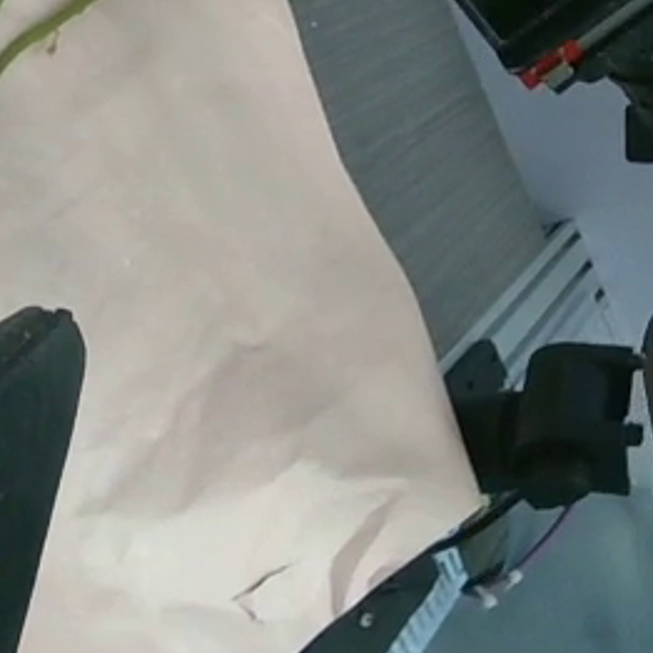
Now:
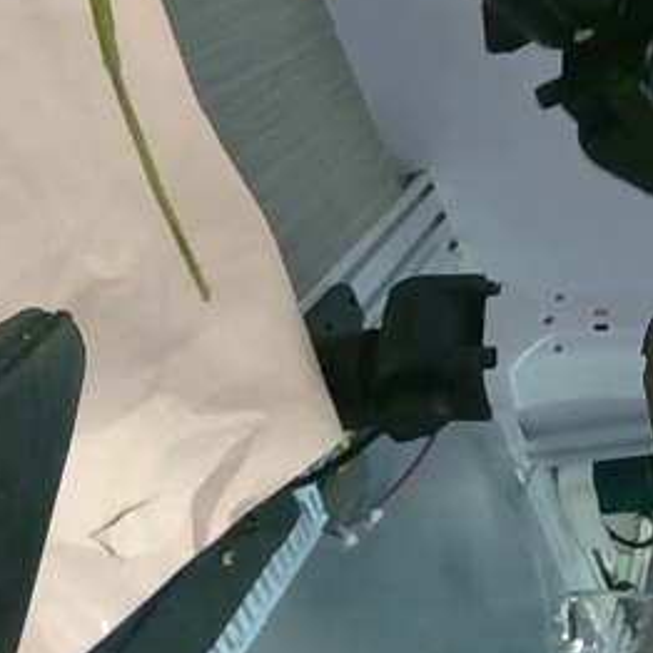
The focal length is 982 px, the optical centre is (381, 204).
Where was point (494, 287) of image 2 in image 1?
[640, 361]
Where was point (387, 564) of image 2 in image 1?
[527, 626]
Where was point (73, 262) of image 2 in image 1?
[220, 331]
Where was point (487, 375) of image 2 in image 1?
[631, 451]
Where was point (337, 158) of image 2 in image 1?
[481, 211]
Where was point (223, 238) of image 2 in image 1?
[365, 300]
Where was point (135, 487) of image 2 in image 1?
[276, 552]
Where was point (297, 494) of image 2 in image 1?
[437, 557]
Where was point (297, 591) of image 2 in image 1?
out of view
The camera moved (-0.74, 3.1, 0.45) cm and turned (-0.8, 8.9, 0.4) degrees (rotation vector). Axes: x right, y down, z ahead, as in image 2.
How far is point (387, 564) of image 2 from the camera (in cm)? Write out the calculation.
In image 1: (527, 626)
Lens distortion: small
Without the rotation = (527, 626) rotated by (0.8, -8.9, -0.4) degrees = (376, 605)
Parallax in y = 605 - 564 = 41 px
Pixels from centre = 605 - 204 = 401 px
Depth = (focal length × move down - pixels from centre × move ahead) / parallax = (982 × 3.1 - 401 × 0.45) / 41 = (3044.2 - 180.45) / 41 = 2863.75 / 41 = 69.8 cm
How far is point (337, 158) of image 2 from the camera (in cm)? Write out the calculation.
In image 1: (481, 211)
Lens distortion: small
Without the rotation = (481, 211) rotated by (0.8, -8.9, -0.4) degrees = (328, 197)
Parallax in y = 197 - 158 = 39 px
Pixels from centre = 197 - 204 = -7 px
Depth = (focal length × move down - pixels from centre × move ahead) / parallax = (982 × 3.1 - (-7) × 0.45) / 39 = (3044.2 - (-3.15)) / 39 = 3047.35 / 39 = 78.1 cm
